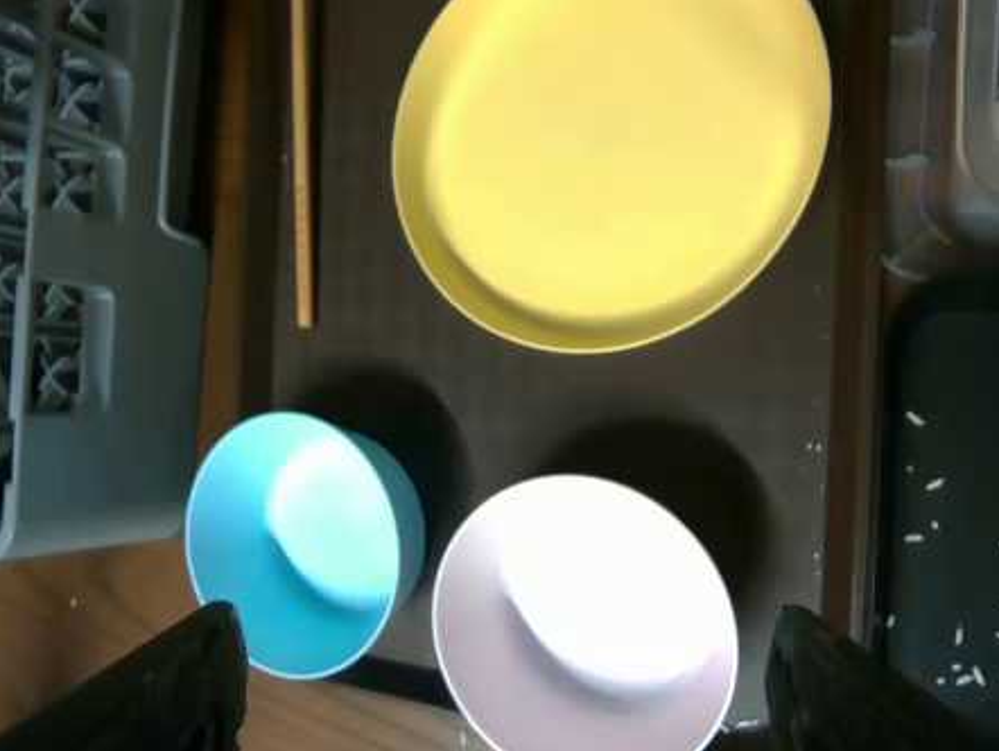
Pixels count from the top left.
the black tray seen at (692, 415) L-R distance from jaws ... right: 0.080 m
forward distance from fingertips along the gripper's axis to the black tray seen at (692, 415) ... 0.205 m
finger alignment to the yellow plate seen at (611, 130) ... right: 0.048 m and up: 0.046 m
sideways offset of the light blue bowl seen at (306, 516) from fingertips ... left: 0.101 m
lens-to-yellow plate seen at (611, 130) distance ... 0.319 m
end effector advance needed to reach the light blue bowl seen at (306, 516) ... 0.248 m
